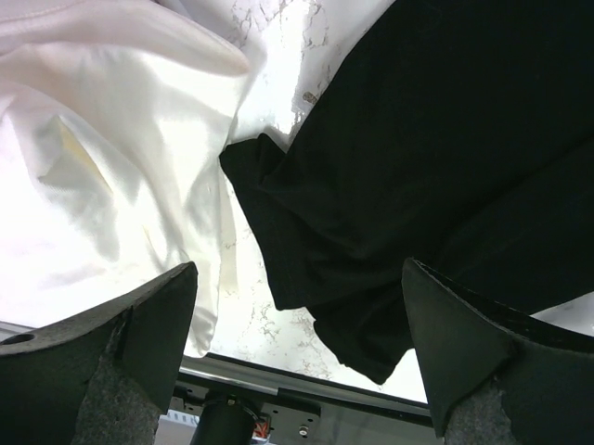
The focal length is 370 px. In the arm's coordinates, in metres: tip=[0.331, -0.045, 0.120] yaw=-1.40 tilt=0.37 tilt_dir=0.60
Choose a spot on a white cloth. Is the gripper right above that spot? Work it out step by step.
White cloth: at (121, 93)
Going straight down, the gripper lands at: (323, 178)
Gap right in the picture: about -0.092 m
Gap up in the picture: about 0.059 m
Picture right, in the arm's axes = (cos(yaw), sin(yaw)) = (cos(-1.40), sin(-1.40)) = (0.170, -0.985)
Picture up, in the arm's axes = (-sin(yaw), cos(yaw)) = (0.985, 0.170)
Move = gap right * picture right + gap up * picture up = -0.092 * (0.170, -0.985) + 0.059 * (0.985, 0.170) = (0.042, 0.101) m
Target = tip + move = (0.331, -0.045) + (0.042, 0.101) = (0.373, 0.056) m
Length of the move = sqrt(0.042^2 + 0.101^2) = 0.109 m
Lined up (within 0.02 m)? 0.109 >= 0.02, so no
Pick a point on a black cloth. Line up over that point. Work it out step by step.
Black cloth: at (442, 152)
Going straight down, the gripper lands at: (323, 178)
Gap right in the picture: about 0.070 m
Gap up in the picture: about 0.016 m
Picture right, in the arm's axes = (cos(yaw), sin(yaw)) = (cos(-1.40), sin(-1.40)) = (0.170, -0.985)
Picture up, in the arm's axes = (-sin(yaw), cos(yaw)) = (0.985, 0.170)
Move = gap right * picture right + gap up * picture up = 0.070 * (0.170, -0.985) + 0.016 * (0.985, 0.170) = (0.028, -0.066) m
Target = tip + move = (0.331, -0.045) + (0.028, -0.066) = (0.359, -0.111) m
Length of the move = sqrt(0.028^2 + (-0.066)^2) = 0.072 m
Lined up already (within 0.02 m)? 0.072 >= 0.02, so no
